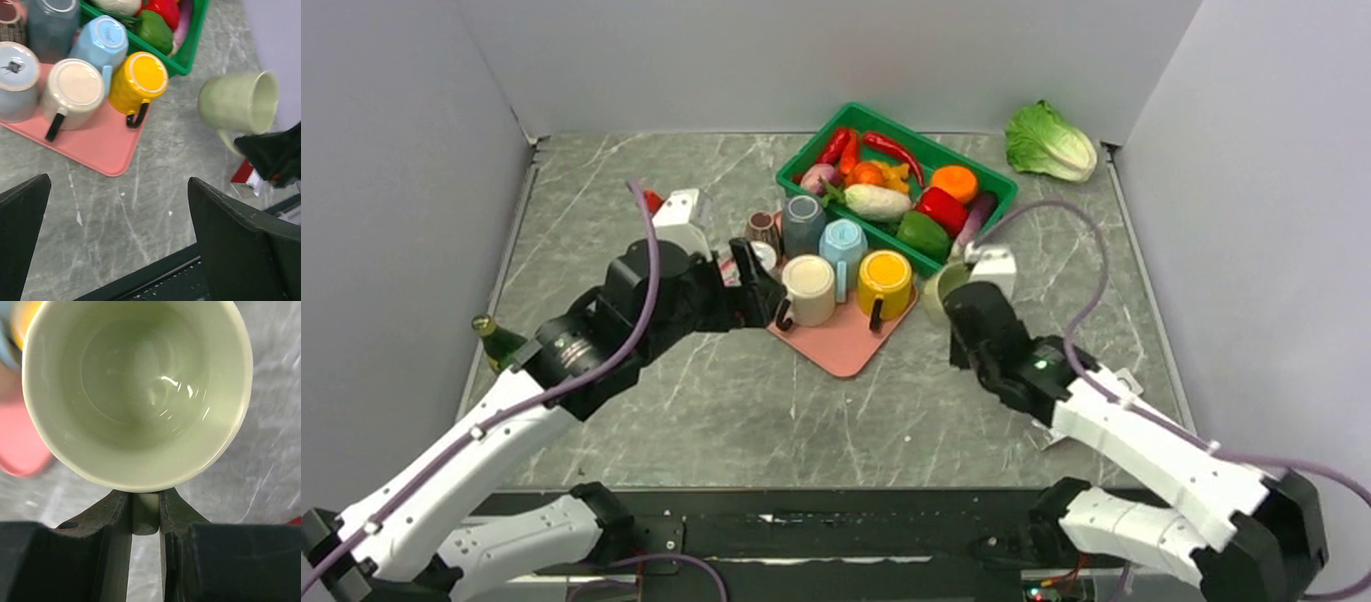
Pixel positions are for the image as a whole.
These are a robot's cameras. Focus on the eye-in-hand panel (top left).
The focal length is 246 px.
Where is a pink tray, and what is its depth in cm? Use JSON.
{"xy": [97, 141], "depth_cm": 43.4}
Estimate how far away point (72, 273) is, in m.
0.380
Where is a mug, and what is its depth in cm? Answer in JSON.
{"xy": [236, 102], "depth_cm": 32.7}
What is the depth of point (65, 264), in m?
0.377
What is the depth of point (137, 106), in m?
0.430
